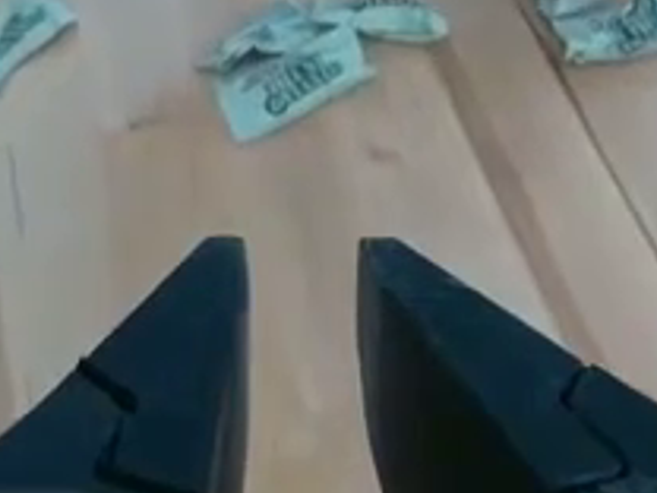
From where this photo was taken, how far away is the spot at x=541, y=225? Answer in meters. 0.372 meters
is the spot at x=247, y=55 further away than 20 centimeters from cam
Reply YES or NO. YES
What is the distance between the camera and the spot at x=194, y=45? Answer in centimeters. 40.3 centimeters
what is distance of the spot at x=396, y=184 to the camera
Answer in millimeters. 377 millimeters
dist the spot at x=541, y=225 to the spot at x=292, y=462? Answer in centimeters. 12.2 centimeters
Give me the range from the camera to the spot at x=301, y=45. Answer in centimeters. 39.6 centimeters
